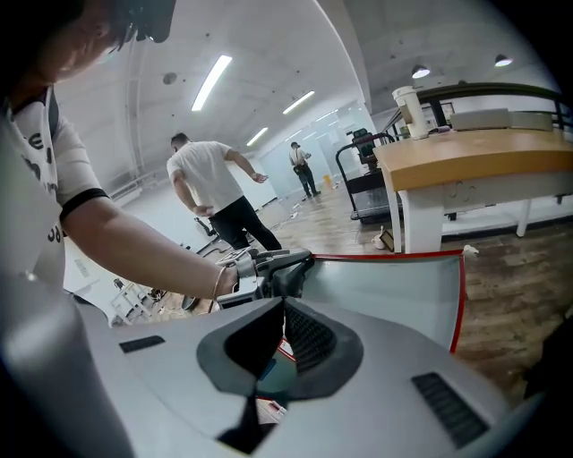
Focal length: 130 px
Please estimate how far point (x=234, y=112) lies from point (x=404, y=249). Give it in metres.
5.43
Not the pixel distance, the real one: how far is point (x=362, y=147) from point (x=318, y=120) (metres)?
2.72
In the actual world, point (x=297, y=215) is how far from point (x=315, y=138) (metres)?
3.85
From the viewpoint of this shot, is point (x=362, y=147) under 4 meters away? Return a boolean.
true
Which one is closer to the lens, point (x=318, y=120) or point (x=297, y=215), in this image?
point (x=297, y=215)
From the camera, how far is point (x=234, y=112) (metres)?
3.40
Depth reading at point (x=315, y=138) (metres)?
4.59
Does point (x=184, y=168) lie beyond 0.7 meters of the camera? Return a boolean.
true
